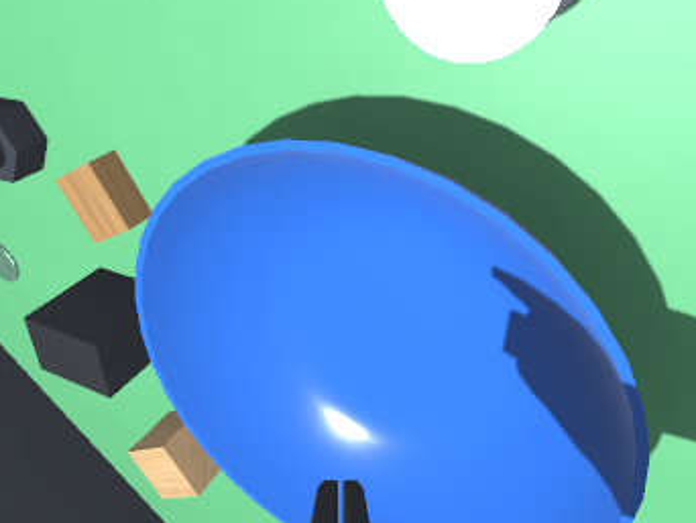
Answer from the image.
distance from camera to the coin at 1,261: 35.4cm
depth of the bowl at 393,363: 25.1cm
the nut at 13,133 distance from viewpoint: 27.5cm
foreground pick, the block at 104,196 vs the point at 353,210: The point at 353,210
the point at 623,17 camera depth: 16.2cm
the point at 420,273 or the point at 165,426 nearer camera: The point at 420,273
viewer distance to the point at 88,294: 29.7cm
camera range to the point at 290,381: 27.4cm
